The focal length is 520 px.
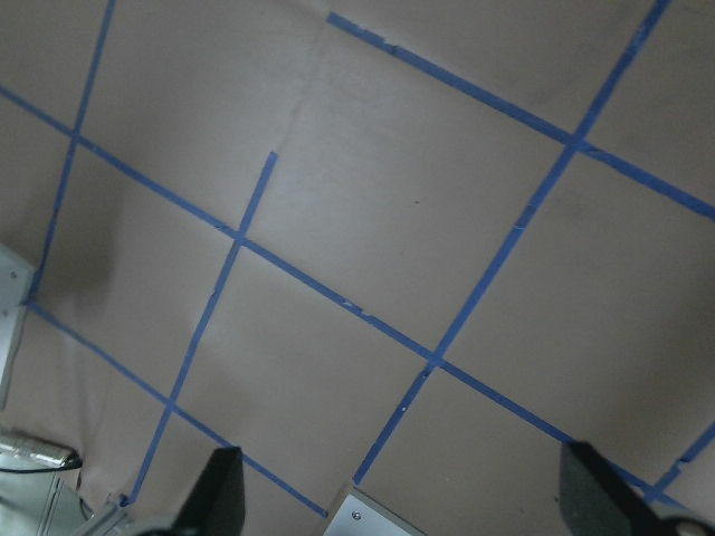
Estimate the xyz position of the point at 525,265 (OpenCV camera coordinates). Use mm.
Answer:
(152, -3, 475)

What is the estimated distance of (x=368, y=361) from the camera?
0.553m

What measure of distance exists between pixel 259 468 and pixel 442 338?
29.4cm

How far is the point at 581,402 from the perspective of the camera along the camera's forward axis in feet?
1.605

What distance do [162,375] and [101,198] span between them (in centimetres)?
22.9

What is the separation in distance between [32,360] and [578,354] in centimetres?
70.6

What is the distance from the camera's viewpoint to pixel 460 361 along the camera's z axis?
0.518 m

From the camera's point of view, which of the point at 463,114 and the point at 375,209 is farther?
the point at 375,209

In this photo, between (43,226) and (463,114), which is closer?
(463,114)

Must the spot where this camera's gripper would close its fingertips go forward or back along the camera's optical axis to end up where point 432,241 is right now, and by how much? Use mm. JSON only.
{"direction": "forward", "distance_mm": 338}

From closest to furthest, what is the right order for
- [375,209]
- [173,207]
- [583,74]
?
[583,74] → [375,209] → [173,207]

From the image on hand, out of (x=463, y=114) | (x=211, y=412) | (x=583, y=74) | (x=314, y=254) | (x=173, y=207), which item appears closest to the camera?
(x=583, y=74)

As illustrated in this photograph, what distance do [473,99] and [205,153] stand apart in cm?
28.5

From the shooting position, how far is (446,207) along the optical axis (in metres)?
0.486

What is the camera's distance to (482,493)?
546 mm

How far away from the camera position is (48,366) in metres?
0.719

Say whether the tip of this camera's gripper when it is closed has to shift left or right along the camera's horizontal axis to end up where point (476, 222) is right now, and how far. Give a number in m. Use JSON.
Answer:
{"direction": "right", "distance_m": 0.096}

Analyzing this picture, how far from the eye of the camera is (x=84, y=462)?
2.432ft

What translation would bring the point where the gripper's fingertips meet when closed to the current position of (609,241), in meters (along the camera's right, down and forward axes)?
(0.203, -0.080, 0.288)

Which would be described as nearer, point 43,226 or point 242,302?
point 242,302

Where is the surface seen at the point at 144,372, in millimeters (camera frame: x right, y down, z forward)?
(-273, 133, 661)

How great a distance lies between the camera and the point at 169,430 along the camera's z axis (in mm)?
671

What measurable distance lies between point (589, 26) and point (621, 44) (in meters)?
0.029

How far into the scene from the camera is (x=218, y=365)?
2.032ft

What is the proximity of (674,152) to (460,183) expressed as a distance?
172 millimetres

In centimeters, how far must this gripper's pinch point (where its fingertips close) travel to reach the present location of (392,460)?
44.0

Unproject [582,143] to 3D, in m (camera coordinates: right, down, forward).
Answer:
(0.187, -0.105, 0.436)
